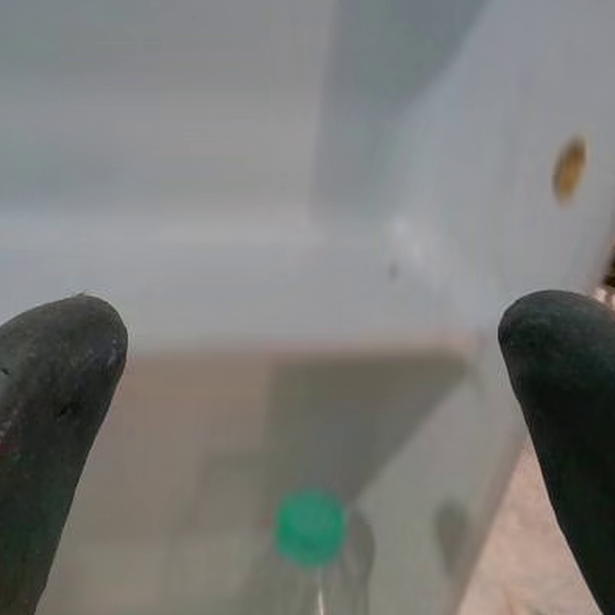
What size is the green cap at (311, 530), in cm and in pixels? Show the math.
Actual size: about 3.1 cm
Edges: (311, 492), (311, 565)
Size in pixels = 565 - 492 = 73 px
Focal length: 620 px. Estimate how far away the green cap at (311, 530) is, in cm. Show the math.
Depth = focal length * actual size / size in pixels = 620 * 3.1 / 73 = 26.3 cm
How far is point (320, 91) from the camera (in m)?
0.215
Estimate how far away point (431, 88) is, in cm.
20.7
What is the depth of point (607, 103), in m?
0.150
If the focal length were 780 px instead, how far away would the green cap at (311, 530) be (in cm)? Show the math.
Depth = focal length * actual size / size in pixels = 780 * 3.1 / 73 = 33.1 cm
